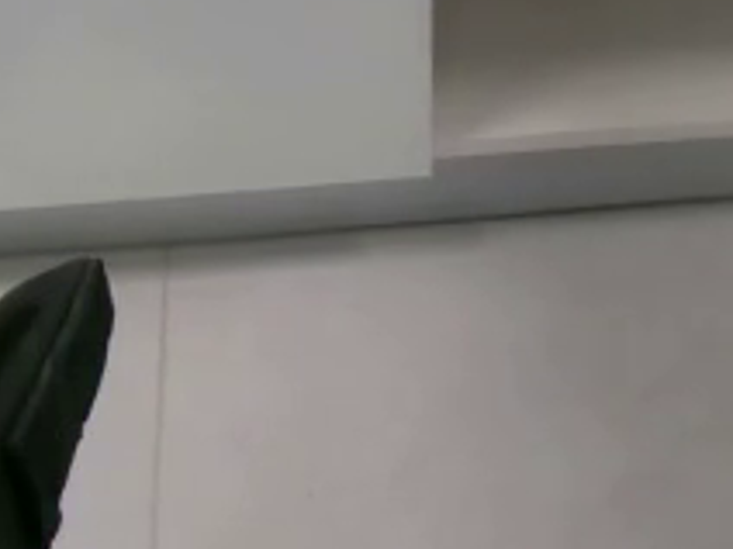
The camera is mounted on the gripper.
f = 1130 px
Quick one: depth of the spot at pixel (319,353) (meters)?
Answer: Roughly 0.881 meters.
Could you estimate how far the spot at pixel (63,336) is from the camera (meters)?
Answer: Roughly 0.118 meters.
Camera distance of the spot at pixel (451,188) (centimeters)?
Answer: Roughly 93.3 centimeters.
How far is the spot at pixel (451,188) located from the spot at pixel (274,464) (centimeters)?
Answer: Roughly 27.3 centimeters.
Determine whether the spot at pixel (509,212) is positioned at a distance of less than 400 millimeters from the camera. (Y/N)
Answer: N.
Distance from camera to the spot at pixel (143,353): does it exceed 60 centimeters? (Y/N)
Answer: Y.
